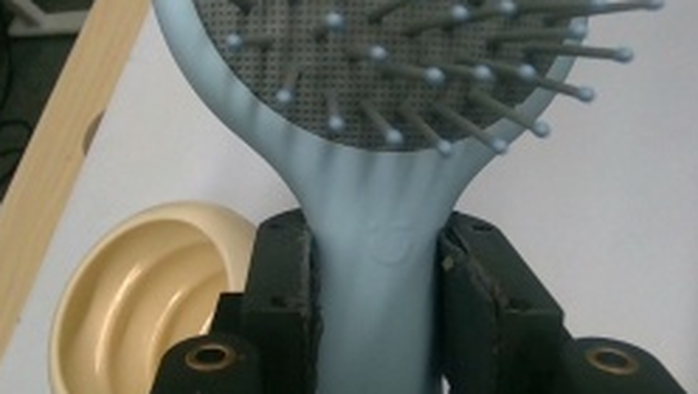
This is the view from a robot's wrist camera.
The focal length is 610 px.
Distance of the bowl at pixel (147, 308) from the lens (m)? Approximately 0.270 metres
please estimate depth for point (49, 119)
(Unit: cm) Approximately 49.0 centimetres
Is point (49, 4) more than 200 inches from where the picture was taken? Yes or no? No
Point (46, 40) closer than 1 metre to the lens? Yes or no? No
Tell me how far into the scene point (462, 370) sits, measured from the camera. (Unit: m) Approximately 0.084 metres
